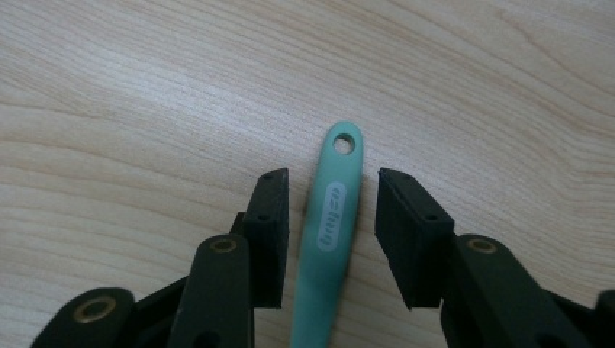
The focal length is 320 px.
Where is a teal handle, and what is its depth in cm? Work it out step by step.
Position in the image: (334, 199)
Edge pixels: (304, 232), (351, 239)
Size in the image = sqrt((351 - 304)^2 + (239 - 232)^2) = 48 px
True size: about 1.7 cm
Distance from the camera = focal length * true size / size in the image = 320 * 1.7 / 48 = 11.3 cm
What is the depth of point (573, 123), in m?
0.121
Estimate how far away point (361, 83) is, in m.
0.121
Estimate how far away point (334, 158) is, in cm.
11.6
